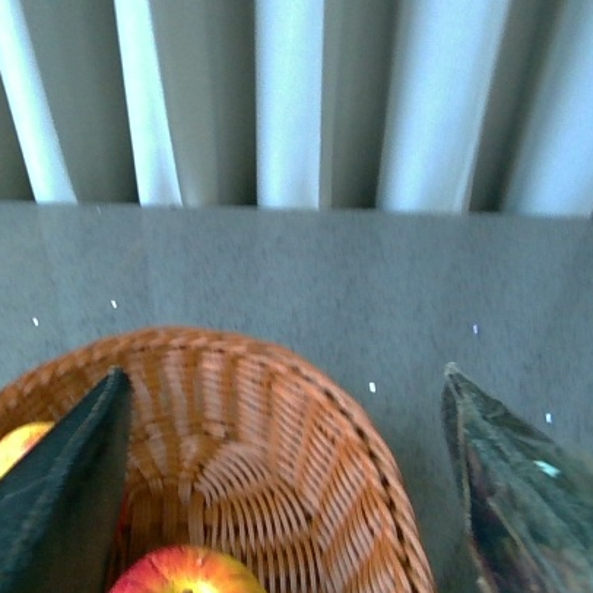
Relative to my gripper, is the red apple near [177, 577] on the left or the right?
left
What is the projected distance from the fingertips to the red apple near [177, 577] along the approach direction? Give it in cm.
5.9
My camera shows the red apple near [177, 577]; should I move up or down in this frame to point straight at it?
down
